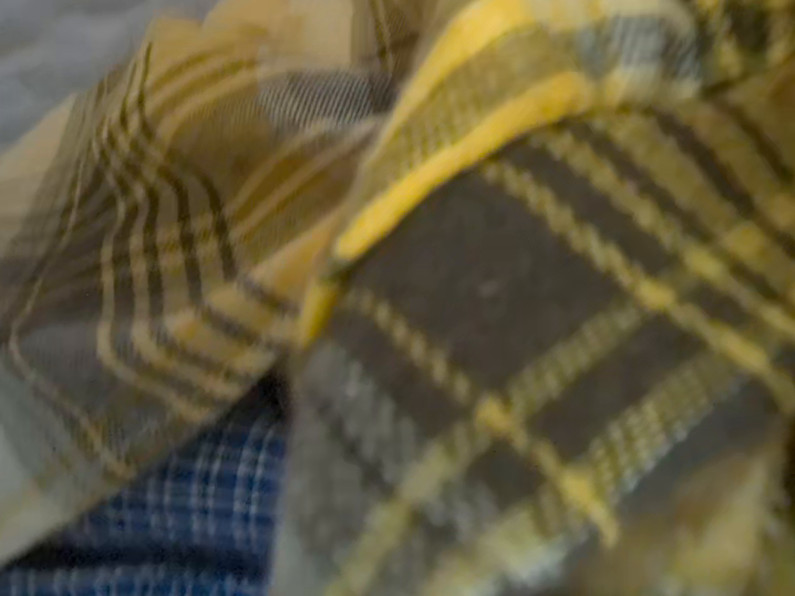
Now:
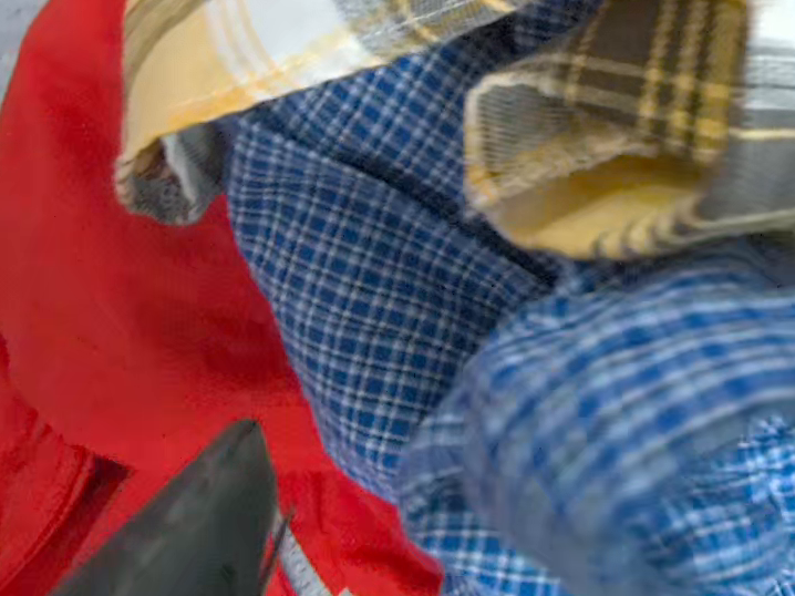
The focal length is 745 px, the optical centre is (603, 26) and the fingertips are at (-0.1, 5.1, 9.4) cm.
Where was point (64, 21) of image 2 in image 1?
out of view
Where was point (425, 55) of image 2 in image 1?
[136, 489]
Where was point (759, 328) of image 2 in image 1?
out of view
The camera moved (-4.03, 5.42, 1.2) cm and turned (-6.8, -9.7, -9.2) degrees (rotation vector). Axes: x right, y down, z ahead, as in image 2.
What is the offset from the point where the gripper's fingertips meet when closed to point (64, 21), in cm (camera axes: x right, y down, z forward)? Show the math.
Same point in image 1: out of view, so can't triangulate
Depth by eye ~ 22.9 cm
Right of the camera = (x - centre x) * depth / focal length = (64 - 603) * 22.9 / 745 = -16.6 cm
Down from the camera = (y - centre y) * depth / focal length = (21 - 26) * 22.9 / 745 = -0.2 cm
Offset = (right, down, depth) - fingertips = (-16.6, -0.2, 22.9) - (-0.1, 5.1, 9.4) = (-16.5, -5.3, 13.5) cm
If I closed now, would that point be between the fingertips? no
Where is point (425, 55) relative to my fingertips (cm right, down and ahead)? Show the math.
Same point in image 1: (136, 489)
Lens distortion: small, but non-square pixels can throw off triangulation
Depth by eye ~ 18.3 cm
Right of the camera = (x - centre x) * depth / focal length = (425 - 603) * 18.3 / 745 = -4.4 cm
Down from the camera = (y - centre y) * depth / focal length = (55 - 26) * 18.3 / 745 = 0.7 cm
Offset = (right, down, depth) - fingertips = (-4.4, 0.7, 18.3) - (-0.1, 5.1, 9.4) = (-4.3, -4.4, 8.9) cm
If I closed now, would that point be between the fingertips? no
